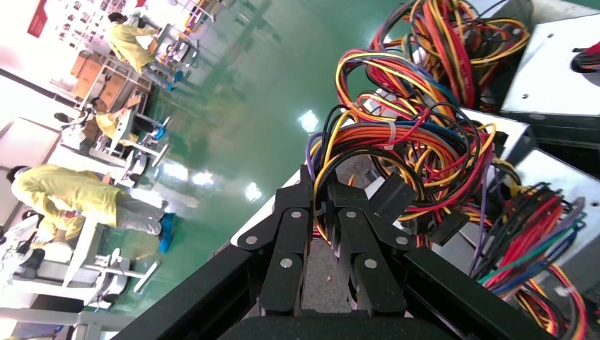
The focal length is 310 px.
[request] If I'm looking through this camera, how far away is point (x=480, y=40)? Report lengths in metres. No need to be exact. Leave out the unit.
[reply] 0.30
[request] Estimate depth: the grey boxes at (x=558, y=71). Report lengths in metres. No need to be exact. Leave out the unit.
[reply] 0.23
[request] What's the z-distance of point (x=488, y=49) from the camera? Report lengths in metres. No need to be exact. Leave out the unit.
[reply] 0.30
